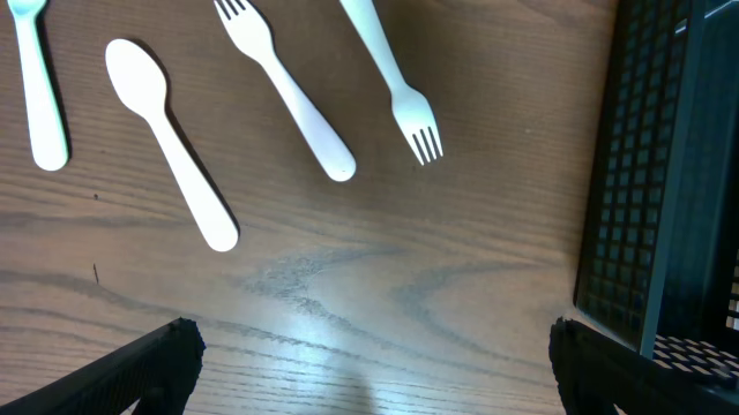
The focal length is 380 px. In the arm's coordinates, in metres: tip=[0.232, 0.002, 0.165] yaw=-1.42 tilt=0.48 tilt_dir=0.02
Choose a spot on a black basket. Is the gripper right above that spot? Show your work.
Black basket: at (658, 277)
Going straight down, the gripper lands at: (355, 259)
Offset right in the image ~ 0.161 m
Offset up in the image ~ 0.000 m
Image right, in the arm's axes = (cos(yaw), sin(yaw)) = (cos(-1.42), sin(-1.42)) = (0.150, -0.989)
Image up, in the arm's axes = (-sin(yaw), cos(yaw)) = (0.989, 0.150)
Move = offset right * image right + offset up * image up = 0.161 * (0.150, -0.989) + 0.000 * (0.989, 0.150) = (0.024, -0.159) m
New position = tip + move = (0.232, 0.002) + (0.024, -0.159) = (0.256, -0.157) m
Length of the move = sqrt(0.024**2 + (-0.159)**2) = 0.161 m
Lined up (within 0.02 m)? 0.161 >= 0.02, so no
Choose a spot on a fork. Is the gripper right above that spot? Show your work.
Fork: at (411, 108)
Going straight down, the gripper lands at: (355, 259)
Offset right in the image ~ 0.040 m
Offset up in the image ~ 0.108 m
Image right, in the arm's axes = (cos(yaw), sin(yaw)) = (cos(-1.42), sin(-1.42)) = (0.150, -0.989)
Image up, in the arm's axes = (-sin(yaw), cos(yaw)) = (0.989, 0.150)
Move = offset right * image right + offset up * image up = 0.040 * (0.150, -0.989) + 0.108 * (0.989, 0.150) = (0.113, -0.023) m
New position = tip + move = (0.232, 0.002) + (0.113, -0.023) = (0.345, -0.021) m
Length of the move = sqrt(0.113**2 + (-0.023)**2) = 0.115 m
Lined up (within 0.02 m)? 0.115 >= 0.02, so no
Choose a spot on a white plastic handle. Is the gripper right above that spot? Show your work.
White plastic handle: at (219, 231)
Going straight down, the gripper lands at: (355, 259)
Offset right in the image ~ -0.096 m
Offset up in the image ~ 0.021 m
Image right, in the arm's axes = (cos(yaw), sin(yaw)) = (cos(-1.42), sin(-1.42)) = (0.150, -0.989)
Image up, in the arm's axes = (-sin(yaw), cos(yaw)) = (0.989, 0.150)
Move = offset right * image right + offset up * image up = -0.096 * (0.150, -0.989) + 0.021 * (0.989, 0.150) = (0.006, 0.098) m
New position = tip + move = (0.232, 0.002) + (0.006, 0.098) = (0.238, 0.100) m
Length of the move = sqrt(0.006**2 + 0.098**2) = 0.098 m
Lined up (within 0.02 m)? 0.098 >= 0.02, so no
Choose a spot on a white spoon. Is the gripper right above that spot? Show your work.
White spoon: at (136, 76)
Going straight down, the gripper lands at: (355, 259)
Offset right in the image ~ -0.154 m
Offset up in the image ~ 0.129 m
Image right, in the arm's axes = (cos(yaw), sin(yaw)) = (cos(-1.42), sin(-1.42)) = (0.150, -0.989)
Image up, in the arm's axes = (-sin(yaw), cos(yaw)) = (0.989, 0.150)
Move = offset right * image right + offset up * image up = -0.154 * (0.150, -0.989) + 0.129 * (0.989, 0.150) = (0.104, 0.172) m
New position = tip + move = (0.232, 0.002) + (0.104, 0.172) = (0.336, 0.174) m
Length of the move = sqrt(0.104**2 + 0.172**2) = 0.201 m
Lined up (within 0.02 m)? 0.201 >= 0.02, so no
